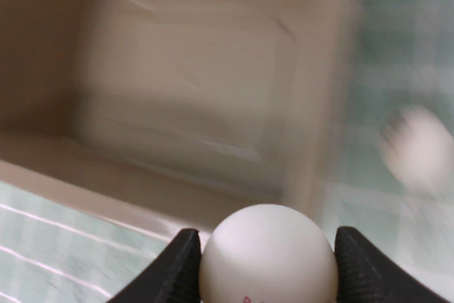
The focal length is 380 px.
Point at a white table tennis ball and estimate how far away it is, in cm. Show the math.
Pixel: (269, 263)
Opposite edges: (203, 253), (333, 253)
Size in the image = 333 - 203 = 130 px
Real size: about 3.4 cm
Depth = focal length * real size / size in the image = 380 * 3.4 / 130 = 9.9 cm
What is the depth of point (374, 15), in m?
0.290
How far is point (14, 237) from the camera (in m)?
0.399
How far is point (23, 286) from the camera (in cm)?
38.4
